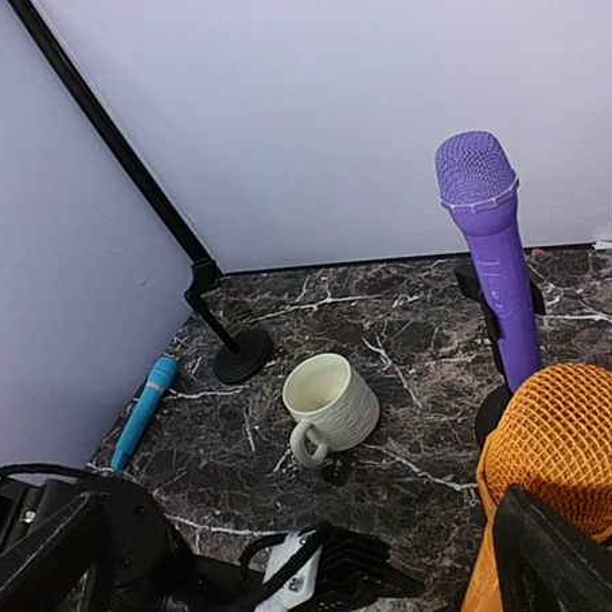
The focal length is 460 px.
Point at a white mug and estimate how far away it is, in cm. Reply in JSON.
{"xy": [350, 402], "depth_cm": 51.5}
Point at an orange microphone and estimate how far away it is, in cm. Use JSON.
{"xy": [568, 443], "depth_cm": 9.4}
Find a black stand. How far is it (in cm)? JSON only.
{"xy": [245, 350], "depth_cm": 77.6}
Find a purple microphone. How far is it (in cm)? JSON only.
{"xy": [479, 182], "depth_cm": 23.5}
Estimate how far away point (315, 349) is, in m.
0.719
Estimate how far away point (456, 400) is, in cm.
52.3
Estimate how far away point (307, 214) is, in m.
0.837
